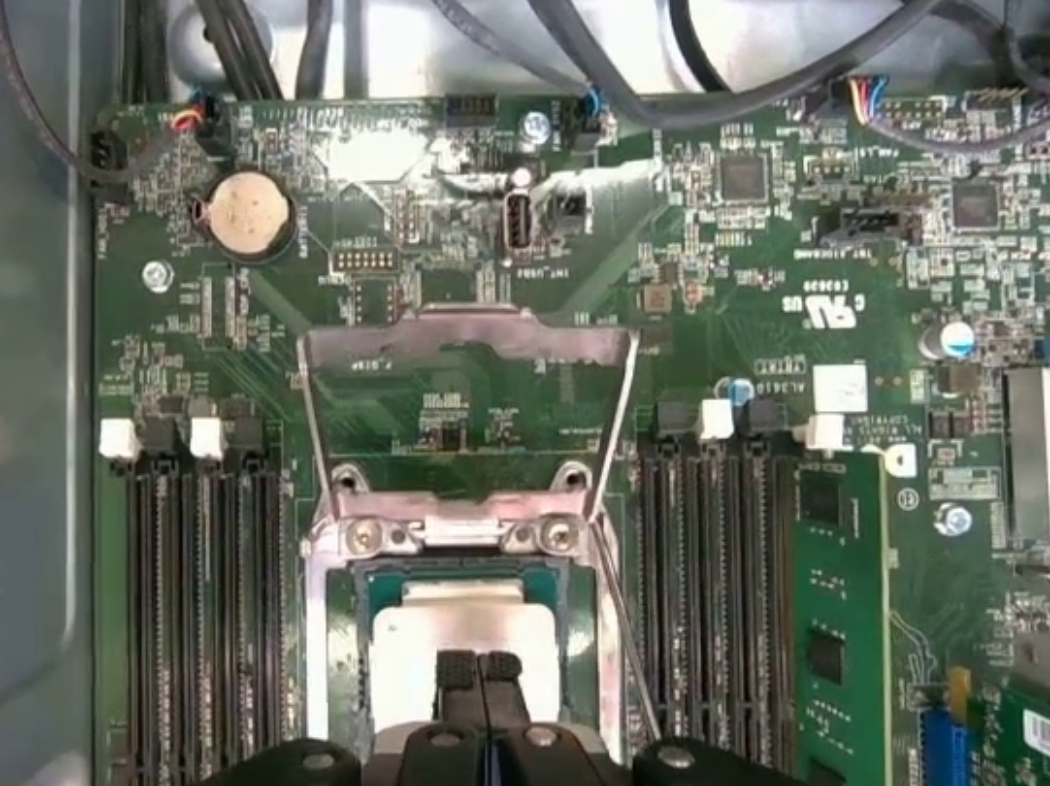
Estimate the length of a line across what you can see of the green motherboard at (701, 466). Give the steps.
Actual size ≈ 21.8 cm
Endpoints: (101, 454), (1046, 473)
Apparent size = √((1046 − 101)² + (473 − 454)²) = 945 px
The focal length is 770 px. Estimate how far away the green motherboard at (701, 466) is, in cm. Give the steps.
Depth = focal length × actual size ÷ apparent size = 770 × 21.8 ÷ 945 = 17.8 cm
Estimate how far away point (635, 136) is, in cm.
19.2
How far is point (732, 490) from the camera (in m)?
0.18
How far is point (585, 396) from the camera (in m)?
0.19
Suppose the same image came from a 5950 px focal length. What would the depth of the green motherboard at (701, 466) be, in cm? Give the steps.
Depth = focal length × actual size ÷ apparent size = 5950 × 21.8 ÷ 945 = 137.3 cm
